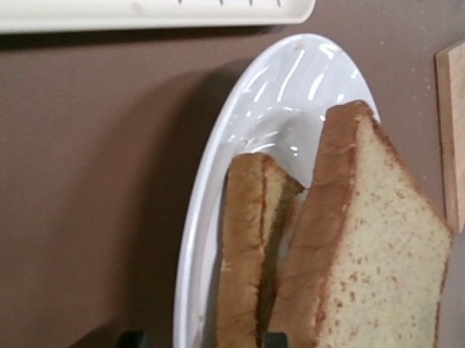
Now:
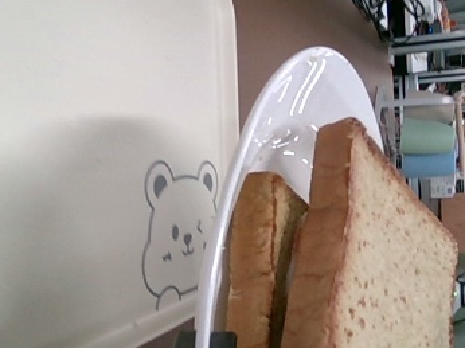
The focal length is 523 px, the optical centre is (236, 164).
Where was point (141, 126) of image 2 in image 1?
out of view
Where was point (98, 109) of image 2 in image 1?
out of view
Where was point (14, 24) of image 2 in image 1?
out of view
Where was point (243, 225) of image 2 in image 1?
moved
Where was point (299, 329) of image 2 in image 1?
moved
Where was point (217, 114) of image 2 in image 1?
out of view
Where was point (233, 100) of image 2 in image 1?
out of view
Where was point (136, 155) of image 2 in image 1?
out of view
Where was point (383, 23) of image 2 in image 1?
out of view
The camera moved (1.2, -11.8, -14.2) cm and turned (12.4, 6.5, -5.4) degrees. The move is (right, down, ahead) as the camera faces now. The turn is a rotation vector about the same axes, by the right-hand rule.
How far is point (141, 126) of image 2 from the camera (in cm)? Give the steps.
Same point in image 1: out of view, so can't triangulate
Estimated depth ~ 33.9 cm
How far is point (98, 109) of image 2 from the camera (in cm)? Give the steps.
Same point in image 1: out of view, so can't triangulate
Estimated depth ~ 30.1 cm
